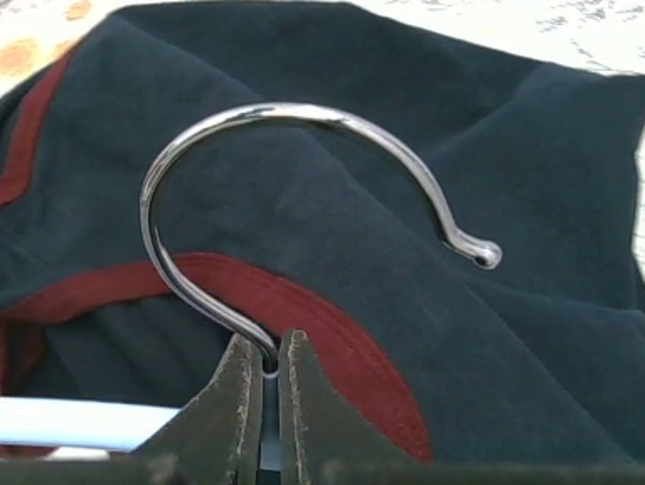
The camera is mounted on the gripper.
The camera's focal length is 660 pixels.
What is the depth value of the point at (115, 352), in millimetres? ~280 millimetres.
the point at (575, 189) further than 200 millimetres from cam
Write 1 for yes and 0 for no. 1
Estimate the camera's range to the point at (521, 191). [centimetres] ~28.1 centimetres.
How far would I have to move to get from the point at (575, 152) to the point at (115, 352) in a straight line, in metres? ~0.211 metres.
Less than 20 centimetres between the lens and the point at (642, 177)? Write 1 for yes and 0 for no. 0
